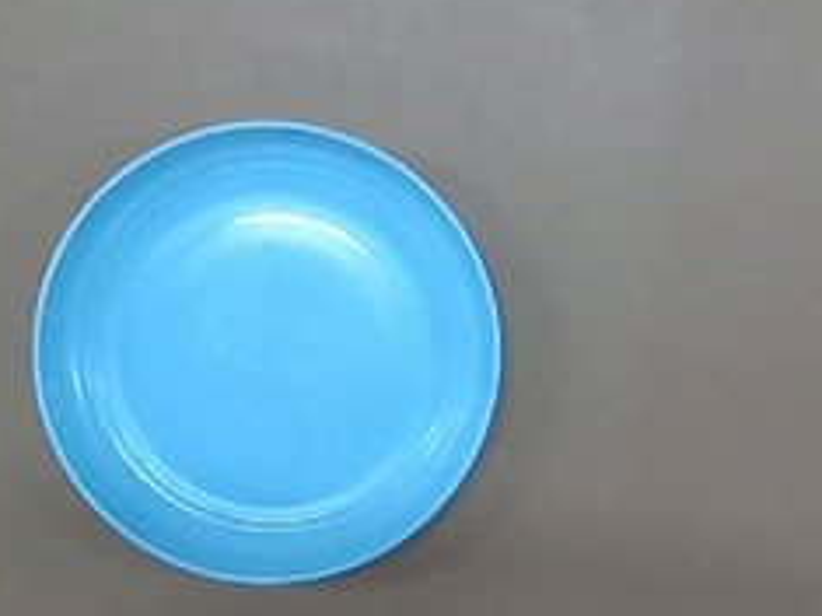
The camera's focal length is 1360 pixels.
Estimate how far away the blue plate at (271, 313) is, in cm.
58.0
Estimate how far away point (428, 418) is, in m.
0.597
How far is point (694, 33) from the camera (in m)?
0.605
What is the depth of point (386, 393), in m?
0.599
